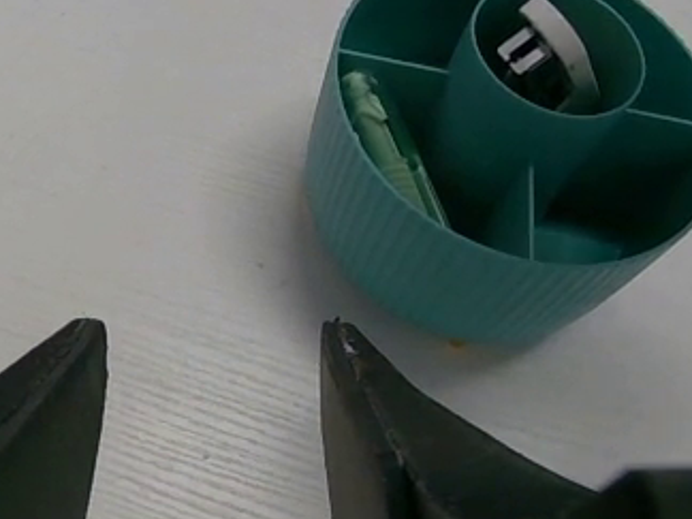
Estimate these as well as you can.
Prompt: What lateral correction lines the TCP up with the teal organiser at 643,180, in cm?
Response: 16.8 right

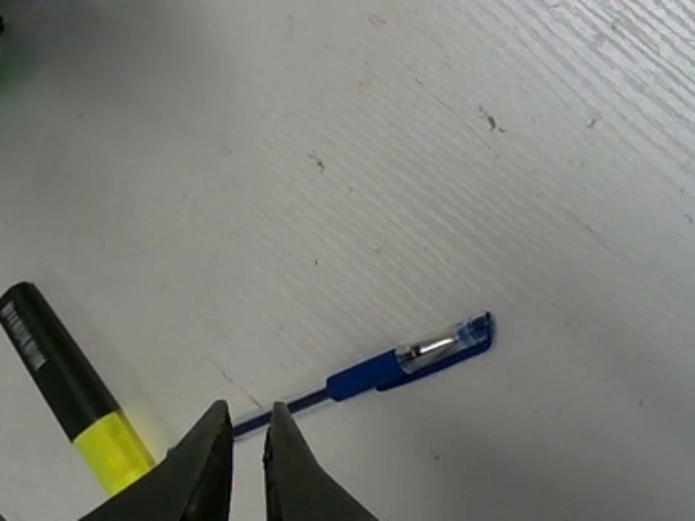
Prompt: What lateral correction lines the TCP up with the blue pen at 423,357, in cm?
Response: 5.7 right

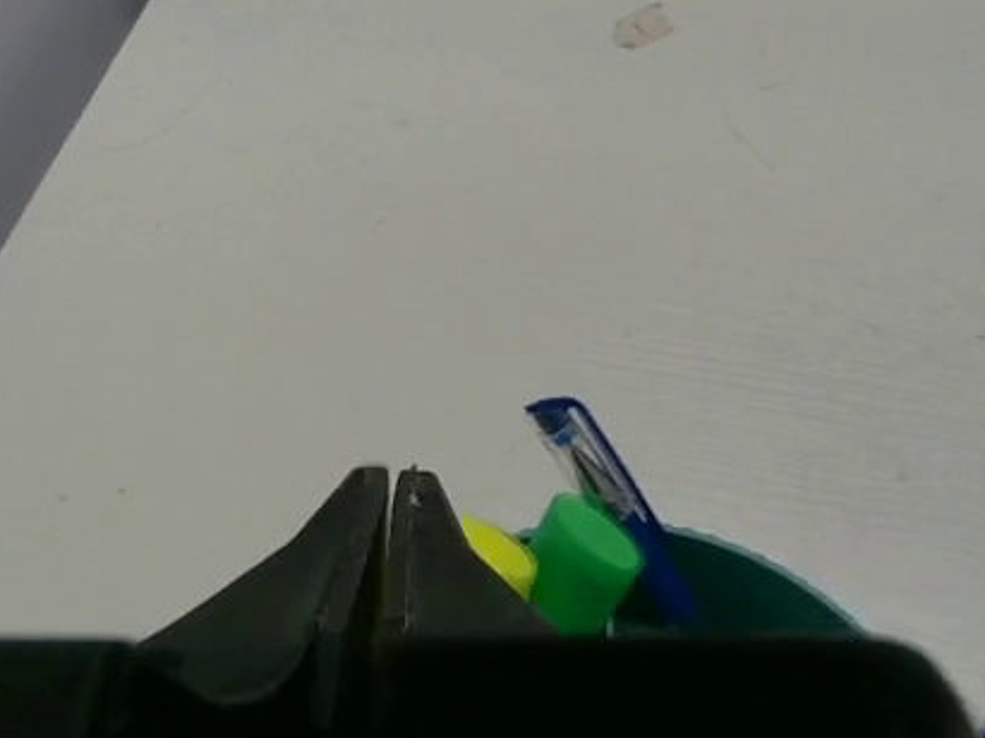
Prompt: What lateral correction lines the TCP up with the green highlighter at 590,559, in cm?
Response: 4.2 right

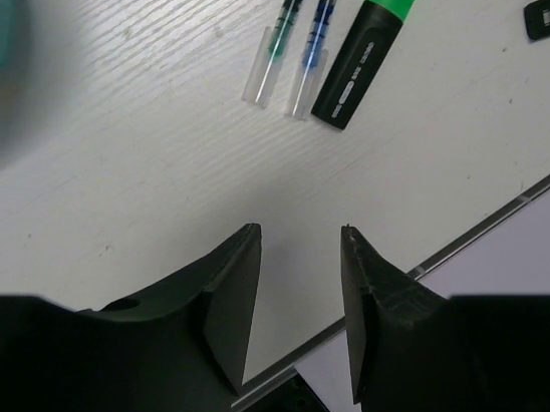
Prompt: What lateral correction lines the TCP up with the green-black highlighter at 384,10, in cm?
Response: 4.5 right

